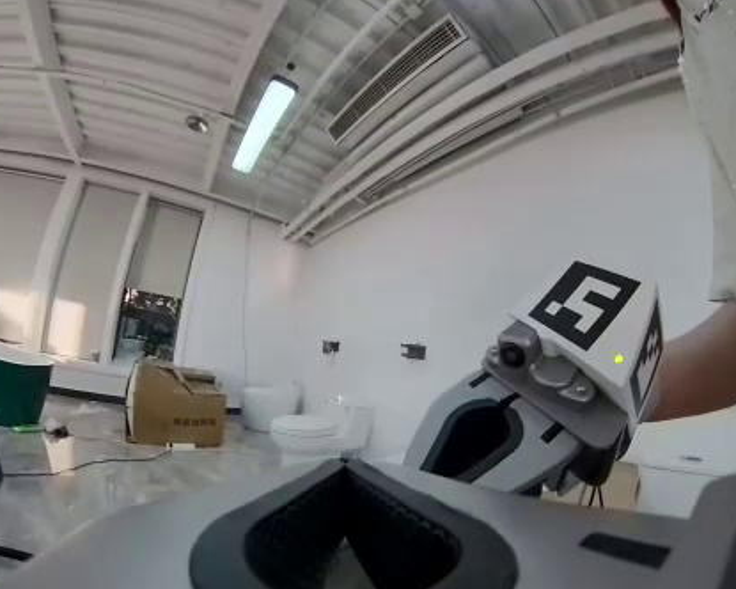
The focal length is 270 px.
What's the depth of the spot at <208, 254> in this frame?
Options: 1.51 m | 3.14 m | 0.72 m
3.14 m
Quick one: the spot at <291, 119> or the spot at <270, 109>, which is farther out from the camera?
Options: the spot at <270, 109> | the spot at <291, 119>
the spot at <291, 119>
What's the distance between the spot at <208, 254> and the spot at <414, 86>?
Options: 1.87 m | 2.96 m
2.96 m
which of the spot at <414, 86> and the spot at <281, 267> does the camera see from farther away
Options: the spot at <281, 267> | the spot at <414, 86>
the spot at <281, 267>
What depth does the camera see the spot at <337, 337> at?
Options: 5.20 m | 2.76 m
2.76 m
